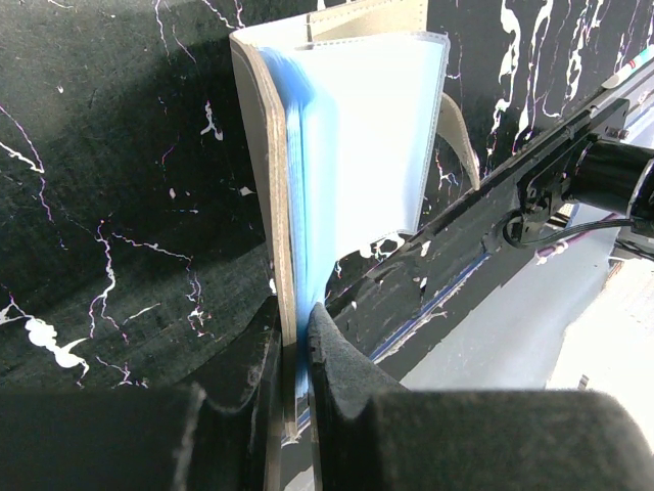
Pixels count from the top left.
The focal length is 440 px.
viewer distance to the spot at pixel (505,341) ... 53.5 cm.
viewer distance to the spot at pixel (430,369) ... 41.6 cm.
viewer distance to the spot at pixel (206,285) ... 20.1 cm.
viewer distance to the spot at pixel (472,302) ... 41.8 cm.
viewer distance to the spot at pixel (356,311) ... 29.5 cm.
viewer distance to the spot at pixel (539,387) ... 76.3 cm.
